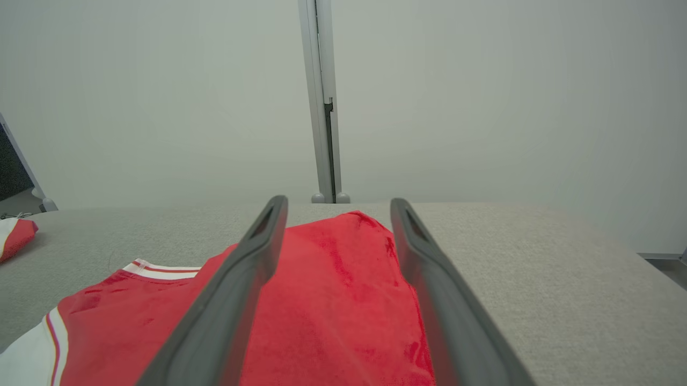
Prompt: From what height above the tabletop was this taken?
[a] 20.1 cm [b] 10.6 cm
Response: a

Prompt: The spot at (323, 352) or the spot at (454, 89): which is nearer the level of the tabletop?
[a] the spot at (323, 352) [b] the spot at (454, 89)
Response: a

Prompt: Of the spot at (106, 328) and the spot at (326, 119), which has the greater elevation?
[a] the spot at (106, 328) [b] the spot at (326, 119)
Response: b

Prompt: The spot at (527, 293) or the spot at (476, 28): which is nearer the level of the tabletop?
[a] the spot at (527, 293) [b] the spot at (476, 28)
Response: a

